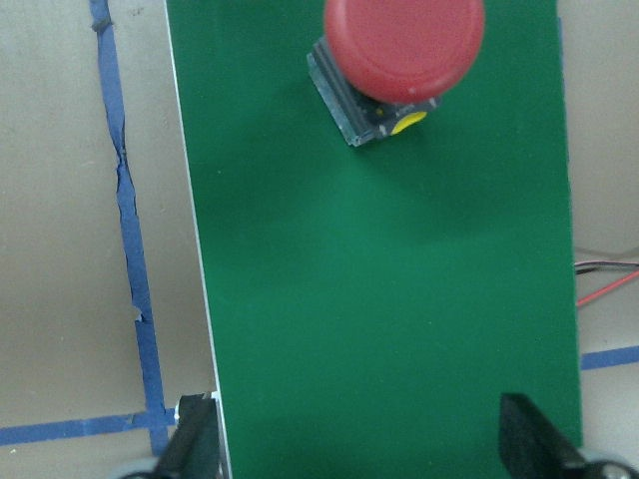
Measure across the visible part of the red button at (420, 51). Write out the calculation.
Physical span ≈ 3.6 cm
Edges: (331, 51), (477, 51)
Span in the image = 477 - 331 = 146 px
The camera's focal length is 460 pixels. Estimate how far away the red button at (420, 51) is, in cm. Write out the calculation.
Distance from the camera = focal length * physical span / span in the image = 460 * 3.6 / 146 = 11.3 cm
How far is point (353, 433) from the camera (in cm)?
19.0
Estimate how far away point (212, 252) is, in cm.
17.9
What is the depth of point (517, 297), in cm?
18.9
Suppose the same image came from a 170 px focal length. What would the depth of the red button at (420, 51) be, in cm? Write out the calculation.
Distance from the camera = focal length * physical span / span in the image = 170 * 3.6 / 146 = 4.2 cm
